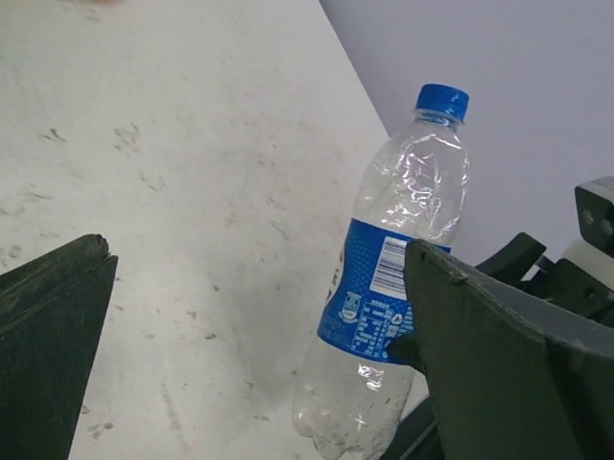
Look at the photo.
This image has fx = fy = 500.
How far does the hand need to go straight ahead to be even with the bottle at (391, 277)? Report lengths in cm. Digits only.
6.2
need to line the fingers up with the bottle at (391, 277), which way, left or right?
right
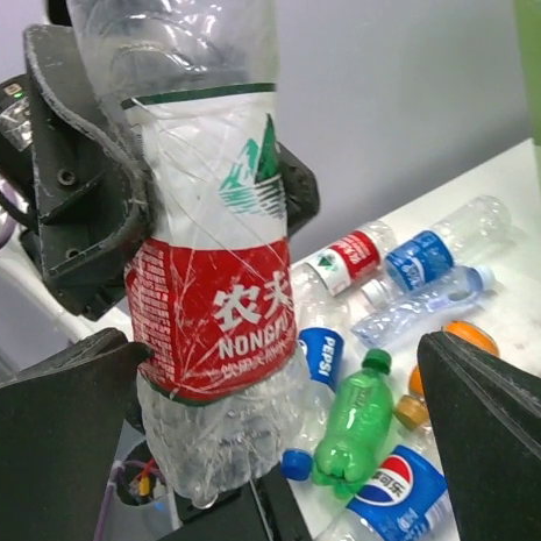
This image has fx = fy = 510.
need to line the fingers up with the held bottle at (210, 314), which way, left or right?
left
